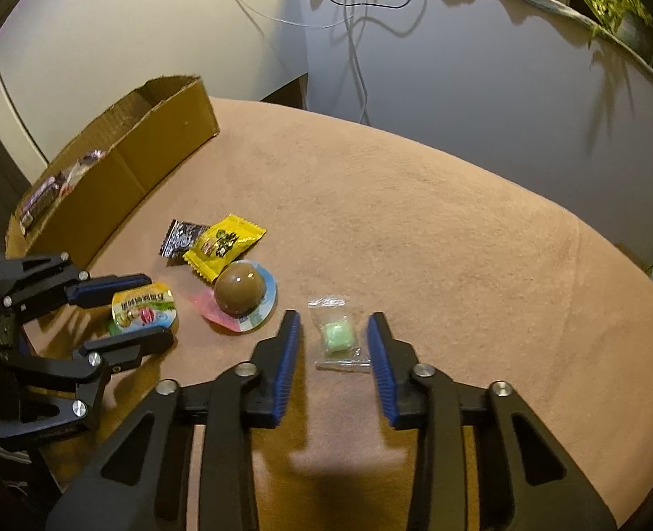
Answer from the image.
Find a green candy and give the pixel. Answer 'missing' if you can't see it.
column 338, row 335
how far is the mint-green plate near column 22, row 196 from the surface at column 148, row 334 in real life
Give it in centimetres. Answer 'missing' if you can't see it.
missing
